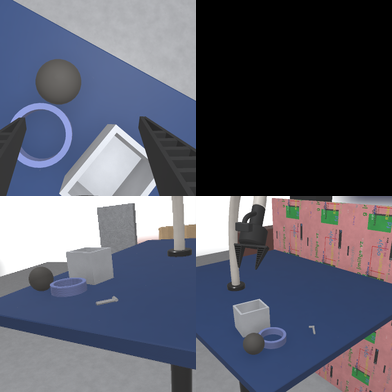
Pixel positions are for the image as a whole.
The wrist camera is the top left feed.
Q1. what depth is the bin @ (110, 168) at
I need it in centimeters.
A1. Roughly 35 cm from the viewpoint.

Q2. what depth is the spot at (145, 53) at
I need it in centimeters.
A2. Roughly 134 cm from the viewpoint.

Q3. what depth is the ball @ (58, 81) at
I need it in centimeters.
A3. Roughly 30 cm from the viewpoint.

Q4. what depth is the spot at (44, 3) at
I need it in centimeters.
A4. Roughly 133 cm from the viewpoint.

